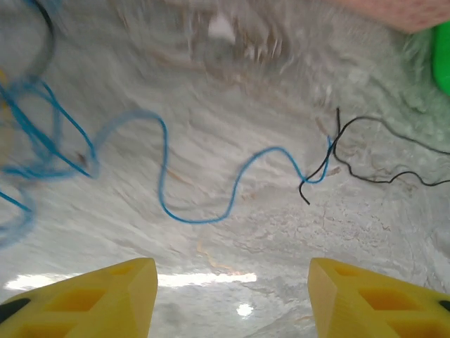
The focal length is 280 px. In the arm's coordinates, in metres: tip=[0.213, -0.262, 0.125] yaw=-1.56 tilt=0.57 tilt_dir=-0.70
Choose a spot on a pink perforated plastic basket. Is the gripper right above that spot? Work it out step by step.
Pink perforated plastic basket: pixel (408, 15)
Spot straight below the gripper: (172, 215)
Error right in the image: about 0.192 m
Error up in the image: about 0.160 m
Image right, in the arm's axes = (cos(yaw), sin(yaw)) = (cos(-1.56), sin(-1.56)) = (0.011, -1.000)
Image up, in the arm's axes = (-sin(yaw), cos(yaw)) = (1.000, 0.011)
Move = error right * image right + error up * image up = 0.192 * (0.011, -1.000) + 0.160 * (1.000, 0.011) = (0.162, -0.190) m
New position = tip + move = (0.213, -0.262) + (0.162, -0.190) = (0.375, -0.452) m
Distance to move = sqrt(0.162^2 + (-0.190)^2) = 0.250 m
Lined up (within 0.02 m)? 0.250 >= 0.02, so no
